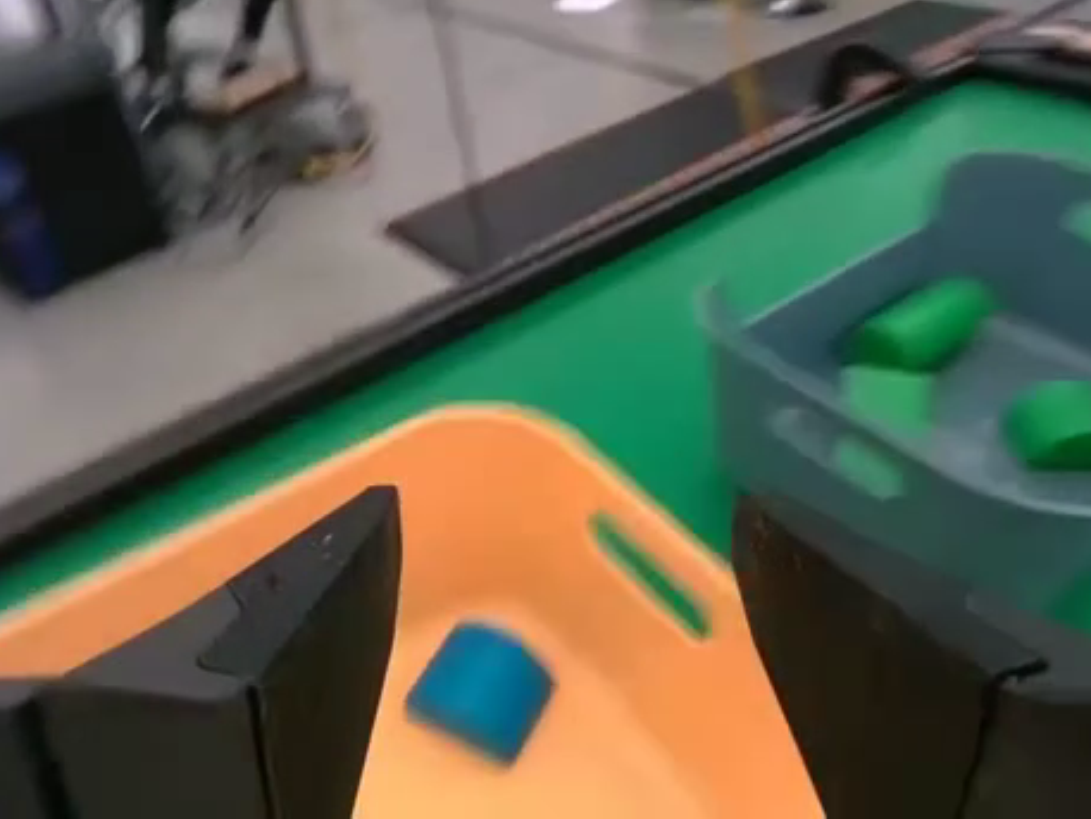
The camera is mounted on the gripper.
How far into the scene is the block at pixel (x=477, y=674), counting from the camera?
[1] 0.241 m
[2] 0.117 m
[1] 0.241 m
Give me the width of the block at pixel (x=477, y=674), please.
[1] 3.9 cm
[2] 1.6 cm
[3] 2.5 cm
[1] 3.9 cm
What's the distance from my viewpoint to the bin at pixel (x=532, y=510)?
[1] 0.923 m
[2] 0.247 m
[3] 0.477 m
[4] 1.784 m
[2] 0.247 m
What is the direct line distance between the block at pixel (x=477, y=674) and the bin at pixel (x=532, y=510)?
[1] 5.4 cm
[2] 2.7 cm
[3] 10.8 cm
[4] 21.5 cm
[1] 5.4 cm
